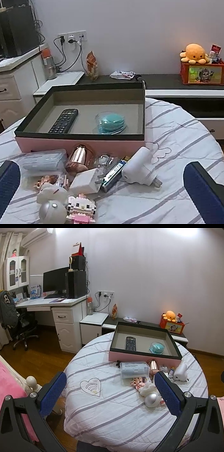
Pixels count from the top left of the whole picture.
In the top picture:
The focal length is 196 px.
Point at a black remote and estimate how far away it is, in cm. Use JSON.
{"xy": [64, 121], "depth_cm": 49.4}
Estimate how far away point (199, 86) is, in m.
1.250
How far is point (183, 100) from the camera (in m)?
1.204
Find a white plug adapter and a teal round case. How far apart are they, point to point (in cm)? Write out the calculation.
White plug adapter: at (141, 166), depth ≈ 30.3 cm
Teal round case: at (112, 123), depth ≈ 43.7 cm
Difference in the image plane ≈ 7.2 cm
Depth difference = 43.7 − 30.3 = 13.4 cm
Straight-line distance = √(difference in the image plane² + depth difference²) = √(7.2² + 13.4²) = 15.2 cm
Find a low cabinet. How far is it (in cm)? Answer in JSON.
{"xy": [193, 87], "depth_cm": 124.6}
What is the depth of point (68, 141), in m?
0.381
